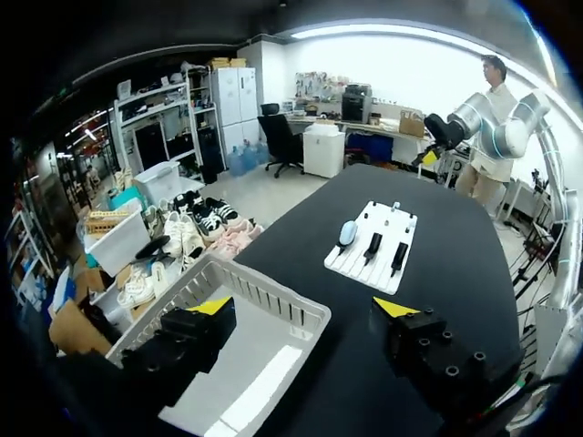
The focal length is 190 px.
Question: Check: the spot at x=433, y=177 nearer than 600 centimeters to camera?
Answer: yes

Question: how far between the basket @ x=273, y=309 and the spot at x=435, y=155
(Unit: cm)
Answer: 48.8 centimeters

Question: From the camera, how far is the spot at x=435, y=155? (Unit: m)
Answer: 0.364 meters

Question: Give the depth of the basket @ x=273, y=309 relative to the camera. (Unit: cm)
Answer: 29.1 centimeters

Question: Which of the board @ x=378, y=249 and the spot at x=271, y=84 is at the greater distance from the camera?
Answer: the spot at x=271, y=84

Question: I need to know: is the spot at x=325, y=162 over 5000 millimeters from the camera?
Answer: no

